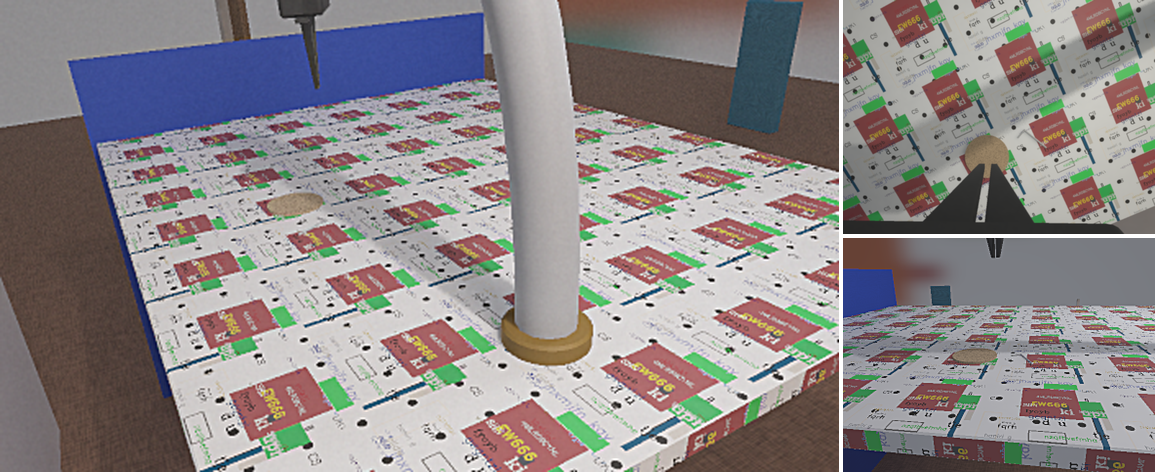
What's the range from the camera to the hex key at pixel (1031,136)?
Approx. 35cm.
How far is the hex key at pixel (1031,136) away from the coaster at pixel (987,154)?
Approx. 9cm.
Depth to the spot at (1000,60), please.
Approx. 33cm.
